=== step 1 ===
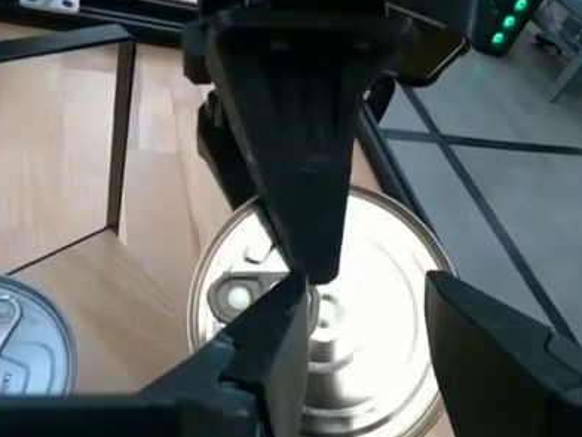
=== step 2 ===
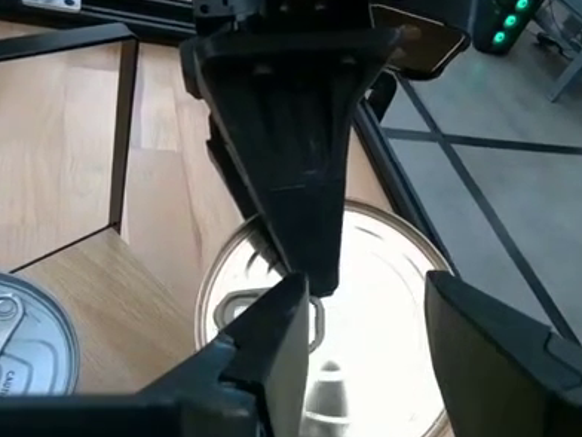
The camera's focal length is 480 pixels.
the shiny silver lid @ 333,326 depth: 16 centimeters
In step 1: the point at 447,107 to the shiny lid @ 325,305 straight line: 250 centimeters
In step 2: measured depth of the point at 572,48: 290 centimeters
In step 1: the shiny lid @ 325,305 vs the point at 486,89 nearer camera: the shiny lid @ 325,305
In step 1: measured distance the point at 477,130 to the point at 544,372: 253 centimeters
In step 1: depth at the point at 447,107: 244 centimeters
